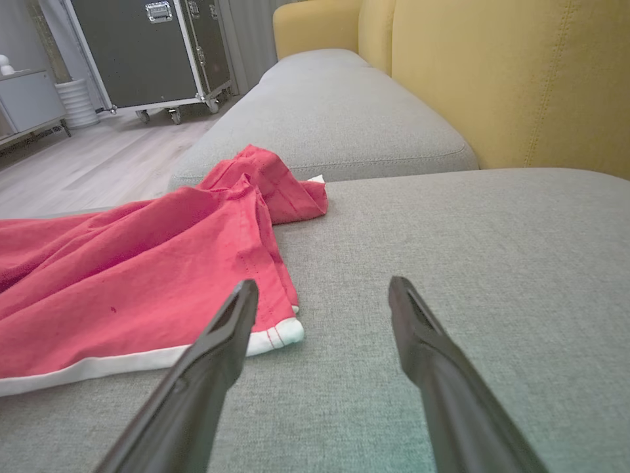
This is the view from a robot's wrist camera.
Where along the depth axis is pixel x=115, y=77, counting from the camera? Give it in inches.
I'd estimate 91.0 inches.
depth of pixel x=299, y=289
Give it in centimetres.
Somewhere near 20.4 centimetres.
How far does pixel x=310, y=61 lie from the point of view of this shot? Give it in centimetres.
That's 174.8 centimetres.
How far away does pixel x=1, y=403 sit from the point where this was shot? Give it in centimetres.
It's roughly 15.2 centimetres from the lens.
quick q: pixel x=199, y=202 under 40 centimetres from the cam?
yep
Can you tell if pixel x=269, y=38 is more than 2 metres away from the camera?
yep
